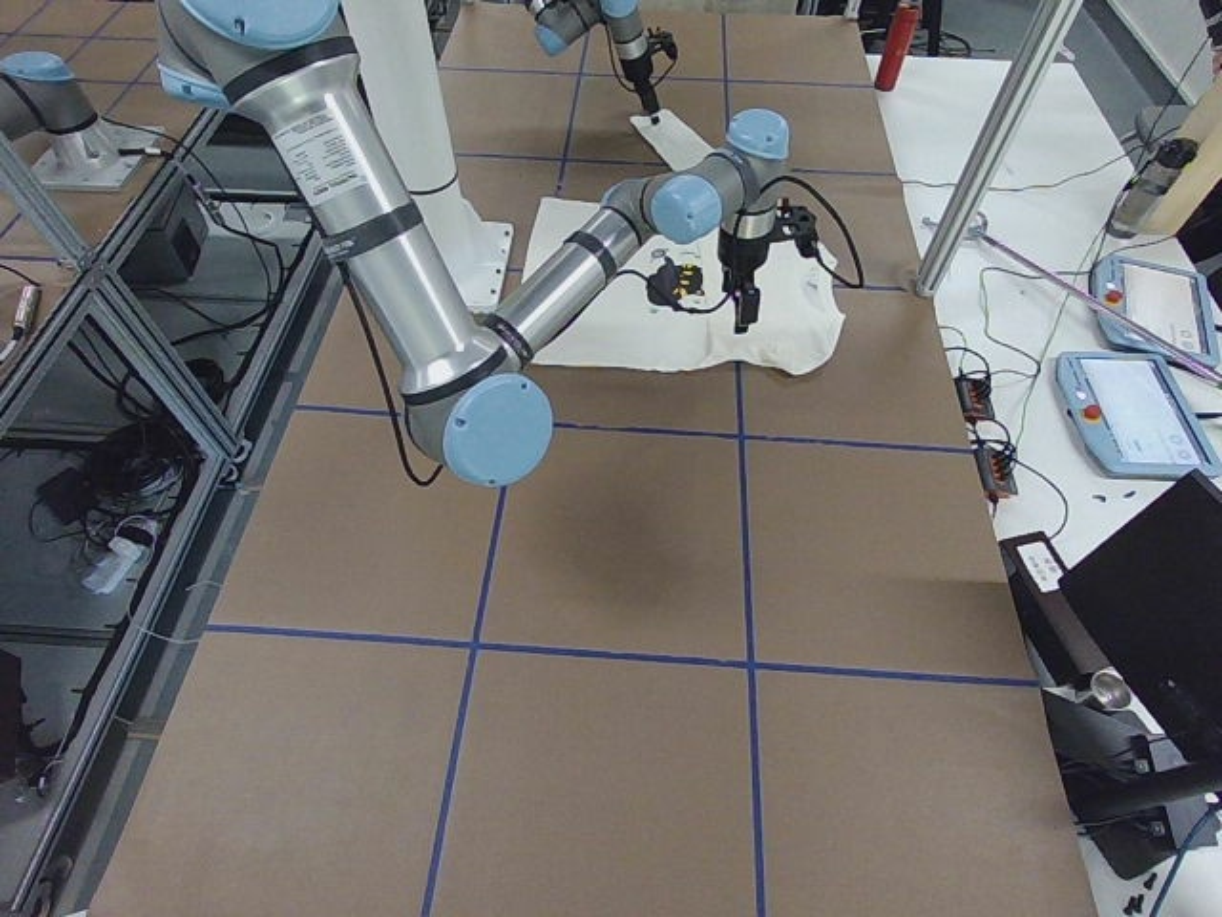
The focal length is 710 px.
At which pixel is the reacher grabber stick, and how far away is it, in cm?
(980, 230), 169.6 cm
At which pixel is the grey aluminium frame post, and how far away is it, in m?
(988, 165), 1.184 m
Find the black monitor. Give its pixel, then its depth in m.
(1142, 614), 0.882 m
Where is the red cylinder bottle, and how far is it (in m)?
(904, 29), 1.963 m
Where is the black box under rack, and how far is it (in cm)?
(167, 253), 240.7 cm
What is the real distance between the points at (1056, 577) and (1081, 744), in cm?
24.2
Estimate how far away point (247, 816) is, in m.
0.892
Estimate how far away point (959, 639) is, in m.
1.027
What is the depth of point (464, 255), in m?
1.429
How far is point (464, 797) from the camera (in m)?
0.907
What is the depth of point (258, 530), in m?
1.123
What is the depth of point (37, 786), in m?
1.563
